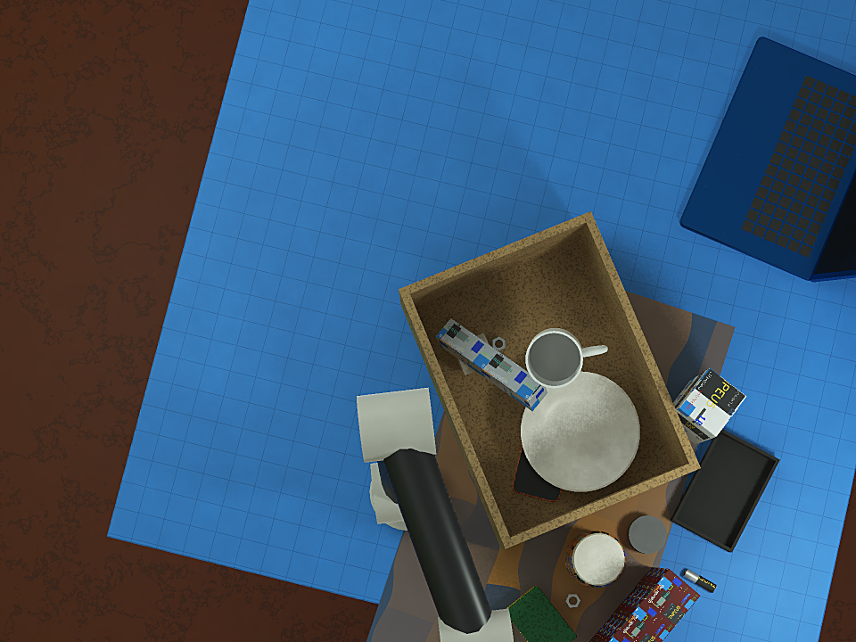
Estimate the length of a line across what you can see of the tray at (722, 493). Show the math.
Real size ≈ 15.9 cm
Edge pixels: (700, 536), (749, 443)
Size in the image = √((749 − 700)² + (536 − 443)²) = 105 px
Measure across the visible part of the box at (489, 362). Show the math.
Real size ≈ 18.4 cm
Edge pixels: (442, 329), (541, 399)
Size in the image = √((541 − 442)² + (399 − 329)²) = 121 px
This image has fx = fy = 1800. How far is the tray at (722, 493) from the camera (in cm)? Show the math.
Depth = focal length × real size / size in the image = 1800 × 15.9 / 105 = 272.6 cm
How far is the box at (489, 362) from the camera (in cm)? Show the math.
Depth = focal length × real size / size in the image = 1800 × 18.4 / 121 = 273.7 cm
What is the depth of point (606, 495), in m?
2.711
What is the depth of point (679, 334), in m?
2.743
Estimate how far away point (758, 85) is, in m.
2.780
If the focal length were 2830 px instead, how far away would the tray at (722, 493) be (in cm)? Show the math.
Depth = focal length × real size / size in the image = 2830 × 15.9 / 105 = 428.5 cm
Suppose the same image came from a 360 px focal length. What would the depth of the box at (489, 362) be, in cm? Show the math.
Depth = focal length × real size / size in the image = 360 × 18.4 / 121 = 54.7 cm
